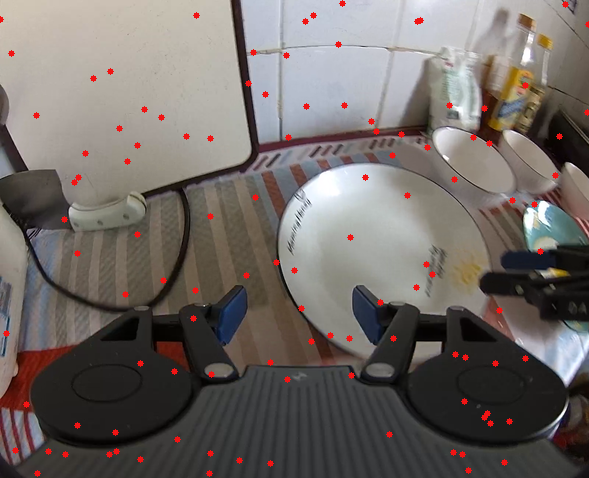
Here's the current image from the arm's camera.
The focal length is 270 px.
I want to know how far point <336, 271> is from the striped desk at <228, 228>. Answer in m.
~0.112 m
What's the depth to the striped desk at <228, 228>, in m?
~0.267 m
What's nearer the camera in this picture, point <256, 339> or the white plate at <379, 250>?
Point <256, 339>
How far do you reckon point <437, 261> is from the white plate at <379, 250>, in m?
~0.061 m
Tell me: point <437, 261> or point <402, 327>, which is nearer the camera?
Point <402, 327>
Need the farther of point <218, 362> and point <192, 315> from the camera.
Point <192, 315>
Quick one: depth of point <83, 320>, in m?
~0.194 m
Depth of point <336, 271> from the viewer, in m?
~0.243 m
